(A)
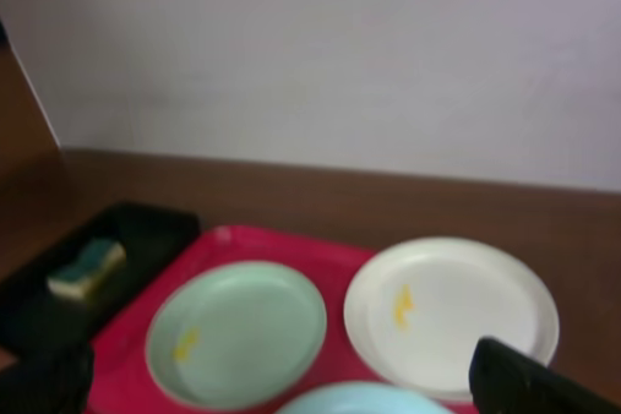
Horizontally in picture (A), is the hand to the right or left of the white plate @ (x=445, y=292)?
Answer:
Left
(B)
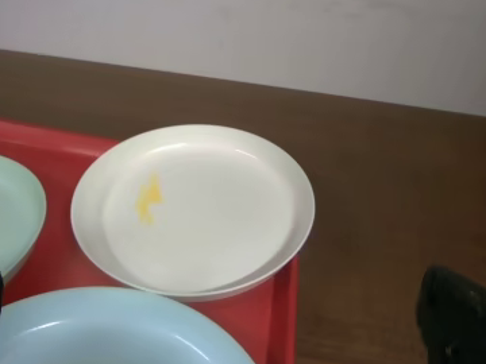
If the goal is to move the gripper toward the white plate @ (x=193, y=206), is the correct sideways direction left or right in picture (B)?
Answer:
Left
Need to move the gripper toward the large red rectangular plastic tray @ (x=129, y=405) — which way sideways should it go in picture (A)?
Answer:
Left
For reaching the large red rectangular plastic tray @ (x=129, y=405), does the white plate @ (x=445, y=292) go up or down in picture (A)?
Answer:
Down
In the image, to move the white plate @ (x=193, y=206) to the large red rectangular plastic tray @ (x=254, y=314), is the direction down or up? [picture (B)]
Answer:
Down
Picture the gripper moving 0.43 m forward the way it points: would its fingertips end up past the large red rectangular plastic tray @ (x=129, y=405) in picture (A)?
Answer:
Yes
